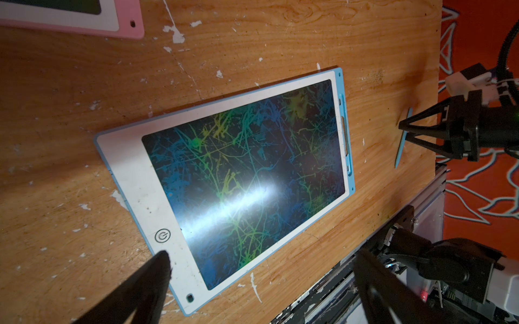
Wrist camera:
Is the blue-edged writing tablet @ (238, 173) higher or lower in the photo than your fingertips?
In the photo, the blue-edged writing tablet @ (238, 173) appears higher than the fingertips.
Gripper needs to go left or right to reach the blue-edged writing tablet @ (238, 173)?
Left, no doubt.
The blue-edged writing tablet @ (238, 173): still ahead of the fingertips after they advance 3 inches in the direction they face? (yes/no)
yes
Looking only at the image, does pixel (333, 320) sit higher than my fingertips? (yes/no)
No.
